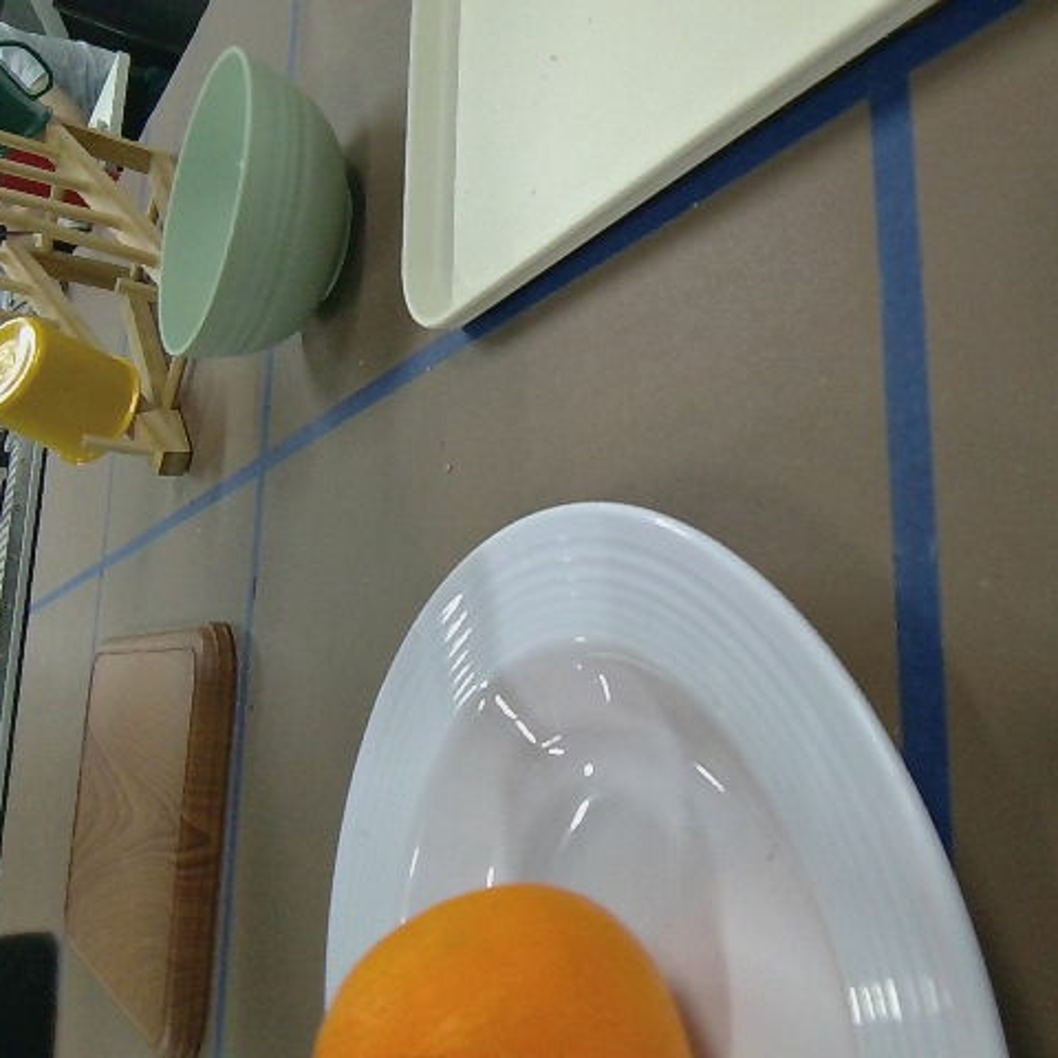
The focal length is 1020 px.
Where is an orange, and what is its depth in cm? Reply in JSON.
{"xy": [505, 970], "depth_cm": 18.9}
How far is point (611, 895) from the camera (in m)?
0.24
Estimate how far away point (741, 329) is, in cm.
23.8
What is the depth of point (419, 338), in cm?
38.4
